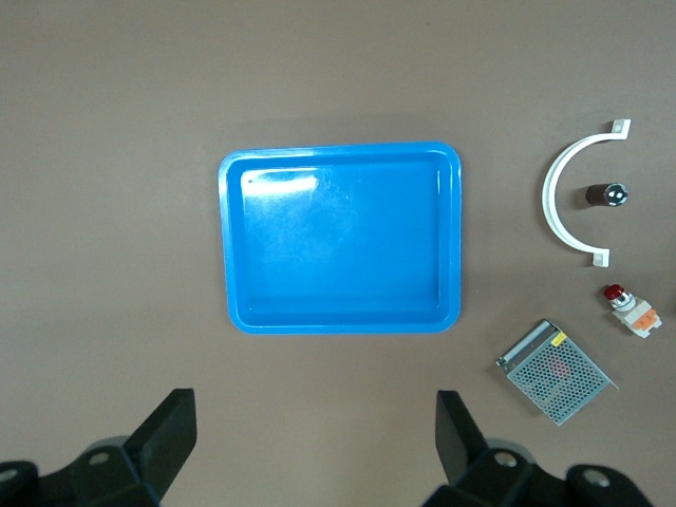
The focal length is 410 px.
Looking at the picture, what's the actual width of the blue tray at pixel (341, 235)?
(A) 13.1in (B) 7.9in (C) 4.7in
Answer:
A
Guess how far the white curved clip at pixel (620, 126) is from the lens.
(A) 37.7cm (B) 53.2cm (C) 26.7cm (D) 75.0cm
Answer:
B
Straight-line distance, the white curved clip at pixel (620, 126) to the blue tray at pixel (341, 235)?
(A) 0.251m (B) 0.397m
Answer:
B
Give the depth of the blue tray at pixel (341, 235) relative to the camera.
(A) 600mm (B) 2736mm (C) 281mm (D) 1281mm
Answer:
A
